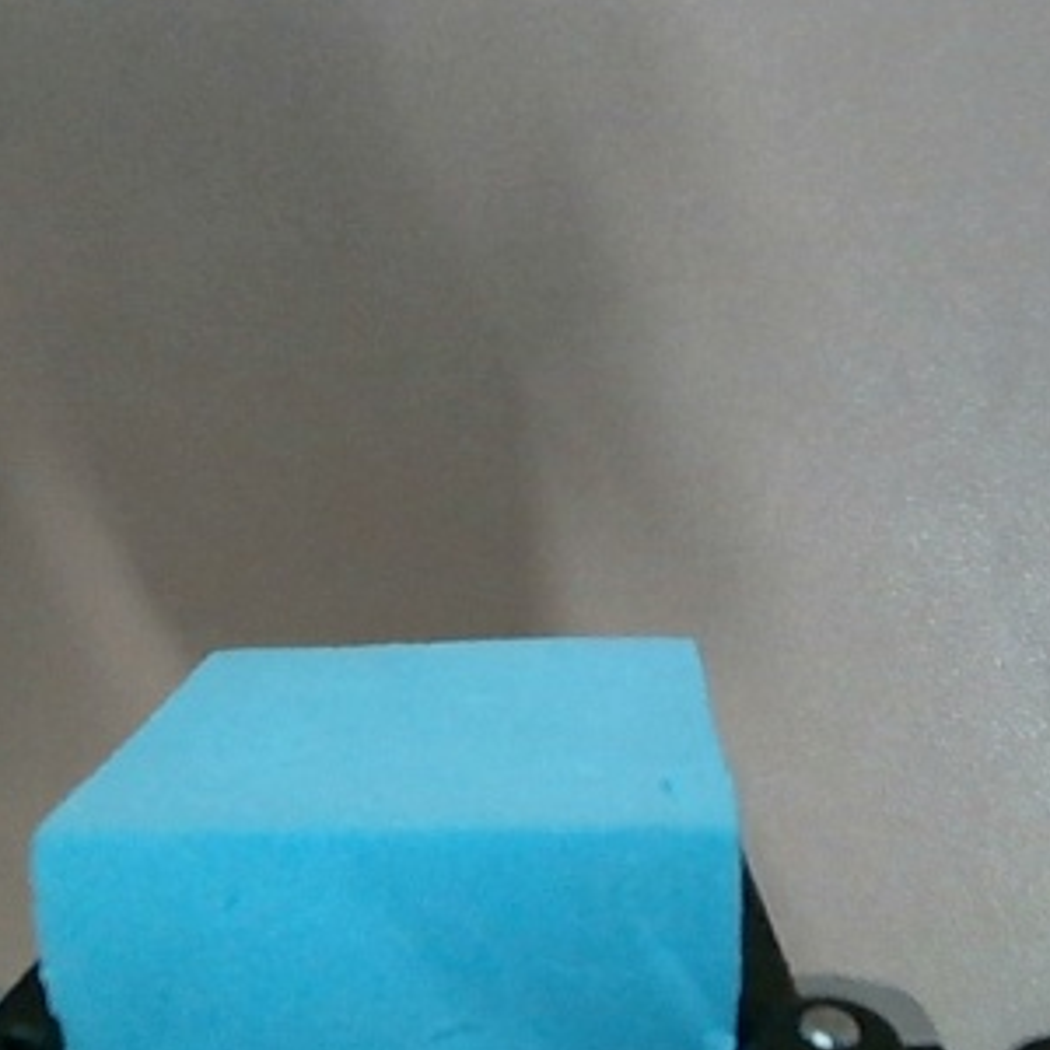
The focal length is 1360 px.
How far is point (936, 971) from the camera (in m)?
0.236
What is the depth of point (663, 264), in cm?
23.1
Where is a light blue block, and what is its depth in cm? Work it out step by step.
Pixel: (393, 908)
Edge pixels: (40, 939), (736, 939)
Span in pixels = 736 - 40 = 696 px
Physical span ~ 5.8 cm
Depth = focal length * physical span / span in pixels = 1360 * 5.8 / 696 = 11.3 cm
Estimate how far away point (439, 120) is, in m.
0.233
